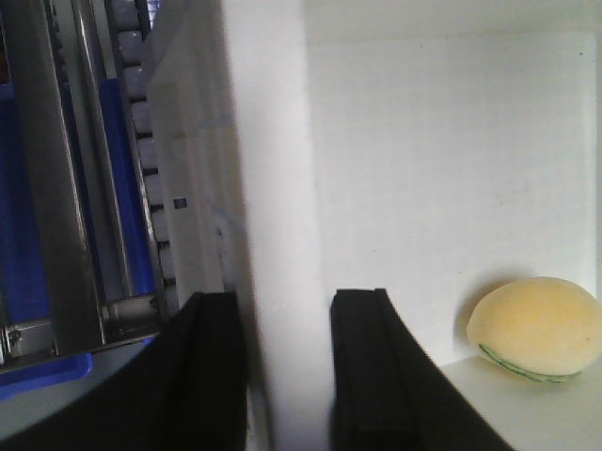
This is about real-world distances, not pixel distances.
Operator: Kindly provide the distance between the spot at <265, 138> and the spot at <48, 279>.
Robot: 33.7 cm
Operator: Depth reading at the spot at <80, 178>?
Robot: 38.4 cm
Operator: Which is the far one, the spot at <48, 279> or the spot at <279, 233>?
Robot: The spot at <48, 279>
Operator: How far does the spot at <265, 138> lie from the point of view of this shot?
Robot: 8.7 cm
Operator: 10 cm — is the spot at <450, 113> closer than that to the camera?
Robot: No
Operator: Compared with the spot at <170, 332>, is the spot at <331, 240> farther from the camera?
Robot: Yes
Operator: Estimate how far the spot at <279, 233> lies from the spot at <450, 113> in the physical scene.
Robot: 29.6 cm
